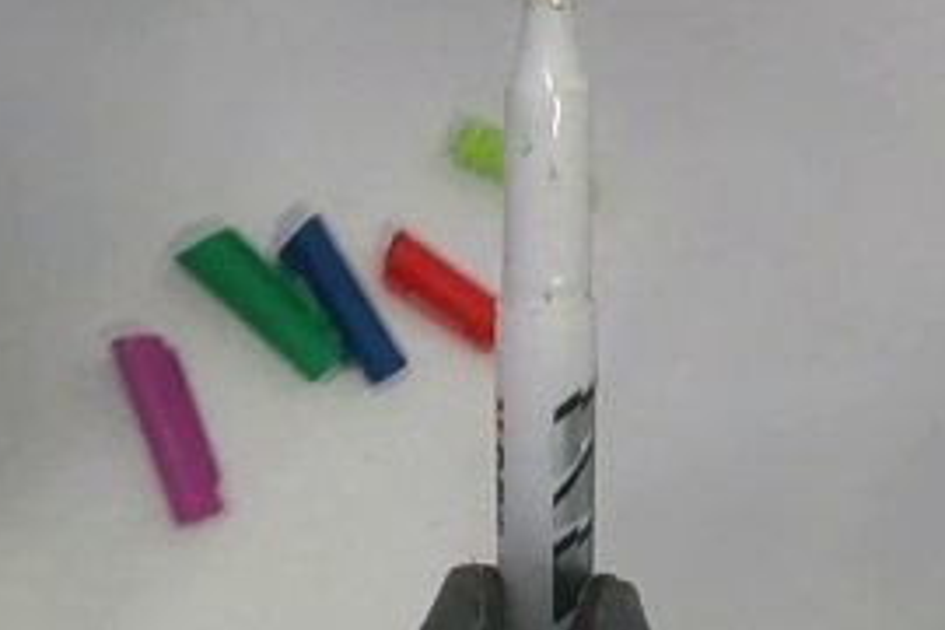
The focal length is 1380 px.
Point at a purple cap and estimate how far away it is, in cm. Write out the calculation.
Location: (152, 369)
Edge pixels: (138, 332), (205, 520)
Size in the image = sqrt((205 - 138)^2 + (520 - 332)^2) = 200 px
Real size ≈ 4.3 cm
Distance from the camera = focal length * real size / size in the image = 1380 * 4.3 / 200 = 29.7 cm
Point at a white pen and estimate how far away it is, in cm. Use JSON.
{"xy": [551, 334], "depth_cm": 12.8}
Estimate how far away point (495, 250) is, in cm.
35.9
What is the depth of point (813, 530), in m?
0.402
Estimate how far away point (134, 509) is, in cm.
29.2
